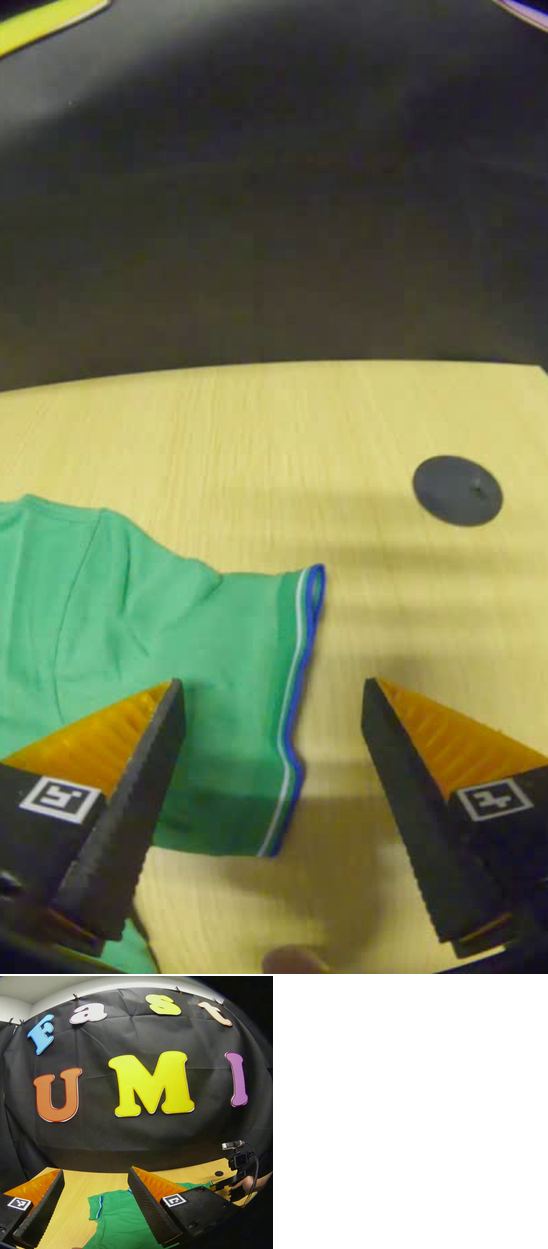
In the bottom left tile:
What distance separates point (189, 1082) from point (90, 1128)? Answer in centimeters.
Roughly 45.9cm in a straight line.
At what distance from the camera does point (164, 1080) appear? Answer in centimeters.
Point (164, 1080) sits about 44.3cm away.
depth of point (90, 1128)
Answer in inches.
Roughly 18.3in from the viewpoint.
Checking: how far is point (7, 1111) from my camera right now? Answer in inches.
It's roughly 14.7in from the lens.
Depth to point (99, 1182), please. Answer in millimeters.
Somewhere near 417mm.
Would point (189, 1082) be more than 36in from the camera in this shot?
no
